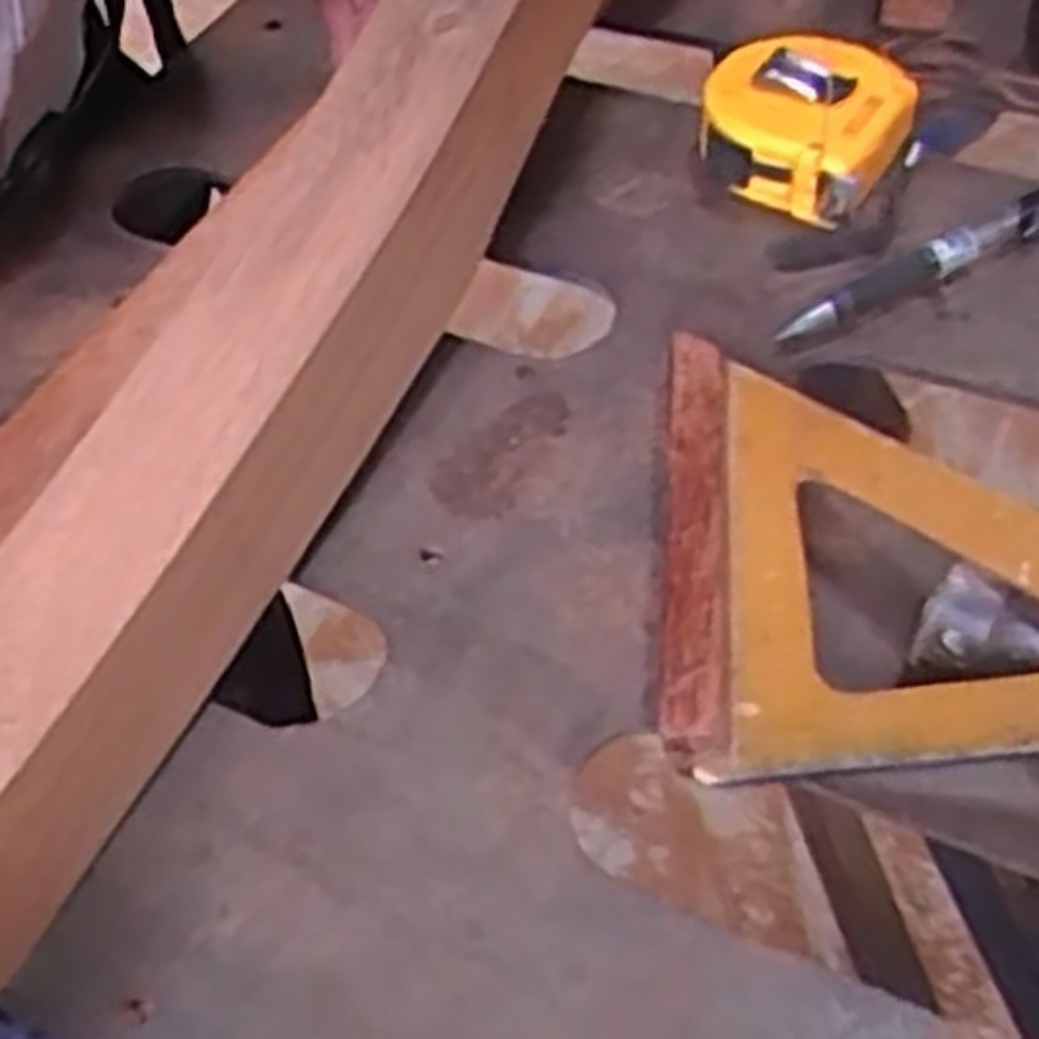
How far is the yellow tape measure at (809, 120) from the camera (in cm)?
49.2
